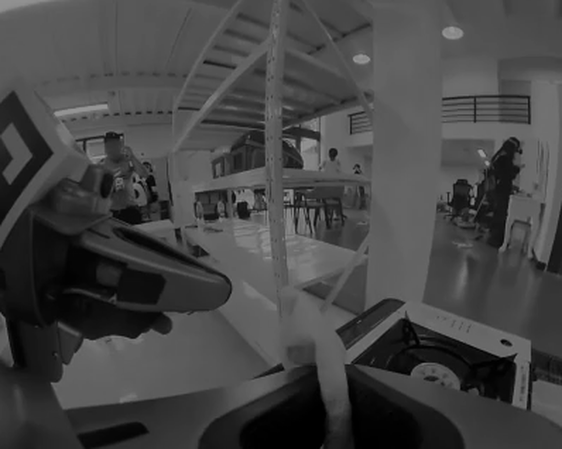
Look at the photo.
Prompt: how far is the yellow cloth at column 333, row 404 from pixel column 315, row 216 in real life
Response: Around 3.65 metres.

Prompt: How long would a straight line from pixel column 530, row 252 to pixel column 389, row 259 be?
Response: It's about 2.53 metres.

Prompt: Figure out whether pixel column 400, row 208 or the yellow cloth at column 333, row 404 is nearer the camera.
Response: Looks like the yellow cloth at column 333, row 404.

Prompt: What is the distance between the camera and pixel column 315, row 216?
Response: The depth is 3.67 metres.

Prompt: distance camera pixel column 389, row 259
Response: Somewhere near 0.81 metres.

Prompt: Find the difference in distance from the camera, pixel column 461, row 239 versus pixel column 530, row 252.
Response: Looks like 1.01 metres.

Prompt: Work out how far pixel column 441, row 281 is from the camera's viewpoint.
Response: I'd estimate 1.51 metres.

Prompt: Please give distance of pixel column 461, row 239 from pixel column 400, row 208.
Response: 2.76 metres

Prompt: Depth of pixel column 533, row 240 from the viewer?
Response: Approximately 1.40 metres.

